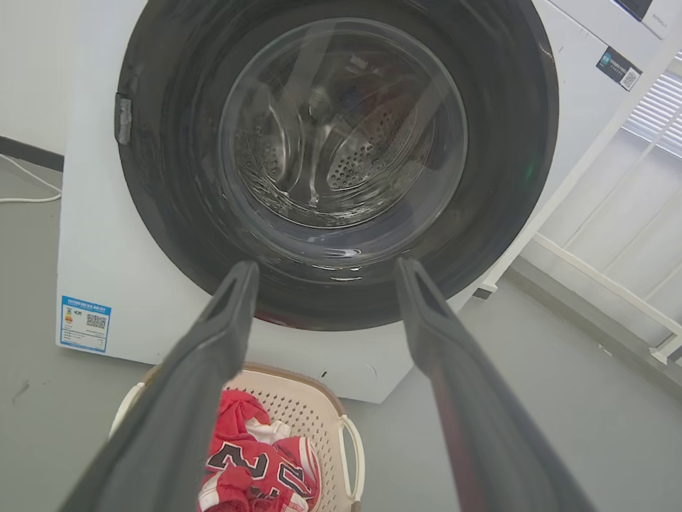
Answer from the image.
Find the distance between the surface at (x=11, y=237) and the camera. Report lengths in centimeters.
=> 72.6 centimeters
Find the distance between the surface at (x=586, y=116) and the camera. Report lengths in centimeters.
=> 43.6 centimeters
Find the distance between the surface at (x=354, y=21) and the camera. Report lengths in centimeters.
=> 34.9 centimeters
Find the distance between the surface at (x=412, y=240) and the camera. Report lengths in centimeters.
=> 49.9 centimeters
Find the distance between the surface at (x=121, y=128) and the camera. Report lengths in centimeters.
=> 34.9 centimeters
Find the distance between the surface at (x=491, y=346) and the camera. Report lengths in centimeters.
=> 118.9 centimeters
